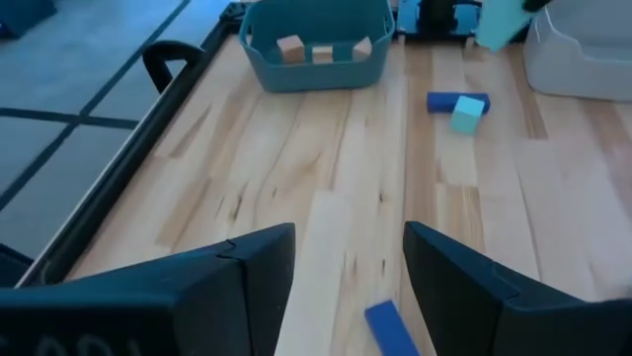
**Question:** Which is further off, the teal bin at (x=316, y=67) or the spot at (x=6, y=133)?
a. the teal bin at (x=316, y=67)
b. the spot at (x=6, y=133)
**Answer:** b.

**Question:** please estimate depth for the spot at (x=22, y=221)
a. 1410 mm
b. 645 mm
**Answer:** a.

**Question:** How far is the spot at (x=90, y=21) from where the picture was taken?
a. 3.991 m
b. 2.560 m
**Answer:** b.

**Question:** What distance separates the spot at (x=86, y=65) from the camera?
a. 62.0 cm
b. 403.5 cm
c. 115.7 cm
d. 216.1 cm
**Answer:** d.

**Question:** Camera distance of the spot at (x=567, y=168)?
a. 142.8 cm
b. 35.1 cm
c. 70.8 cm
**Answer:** b.

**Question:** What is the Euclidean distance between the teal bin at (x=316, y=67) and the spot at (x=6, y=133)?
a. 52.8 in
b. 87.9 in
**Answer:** b.

